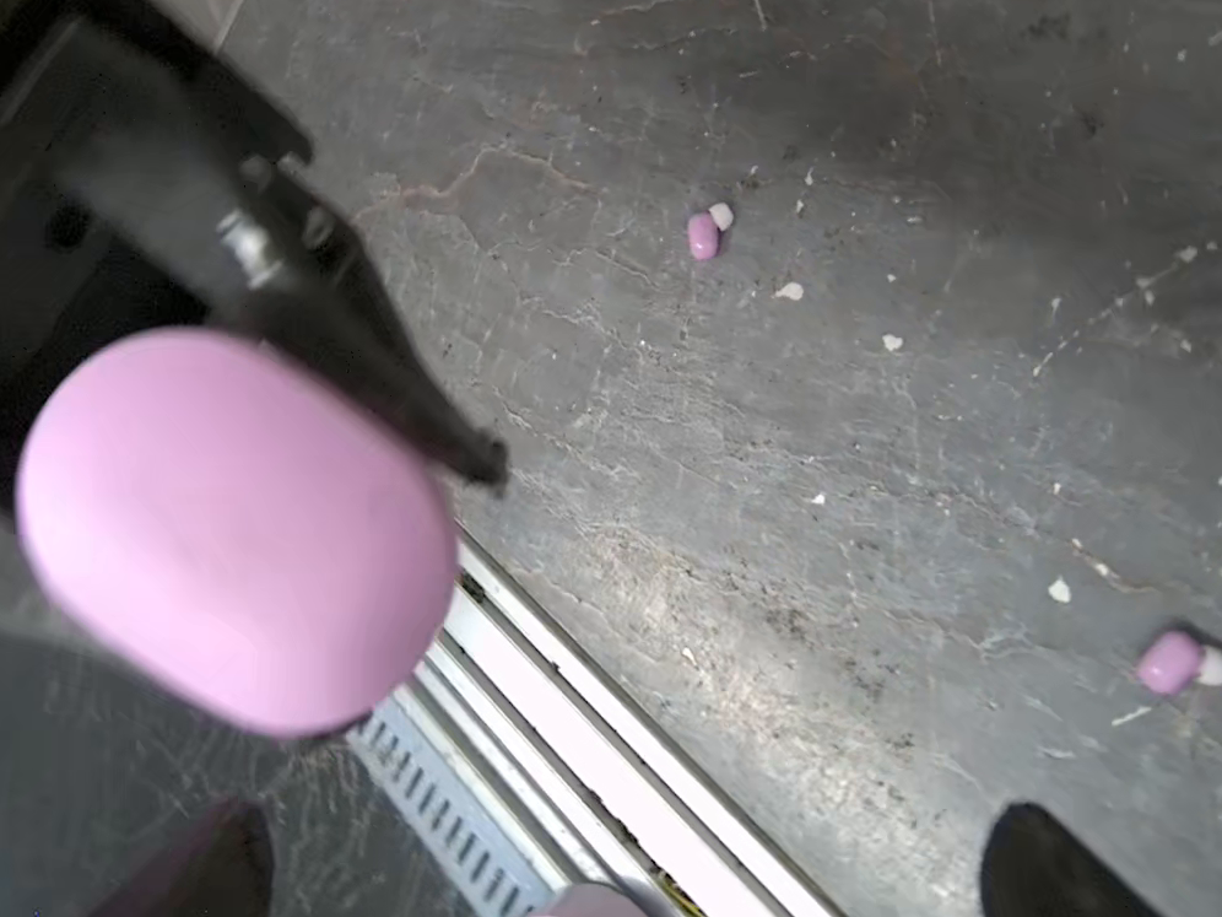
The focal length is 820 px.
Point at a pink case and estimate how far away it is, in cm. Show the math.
Position in the image: (233, 528)
Endpoints: (51, 397), (419, 658)
Apparent span = √((419 - 51)² + (658 - 397)²) = 451 px
Actual span ≈ 5.8 cm
Distance = focal length × actual span / apparent span = 820 × 5.8 / 451 = 10.5 cm
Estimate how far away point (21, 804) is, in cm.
57.4
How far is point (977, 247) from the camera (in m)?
0.351
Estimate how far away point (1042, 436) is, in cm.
32.9
